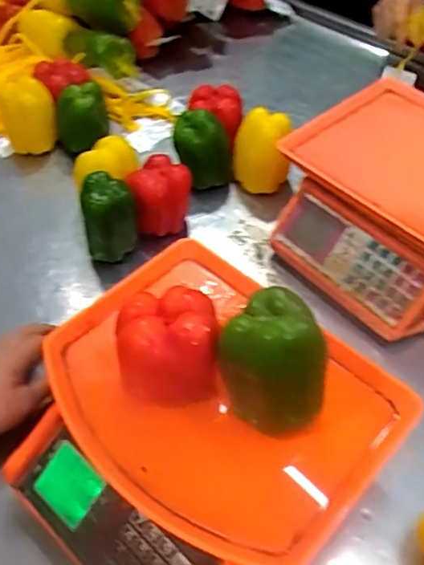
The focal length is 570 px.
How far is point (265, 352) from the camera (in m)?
0.400
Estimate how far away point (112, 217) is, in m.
0.677
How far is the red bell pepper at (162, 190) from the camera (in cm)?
74.4
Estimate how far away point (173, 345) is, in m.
0.433
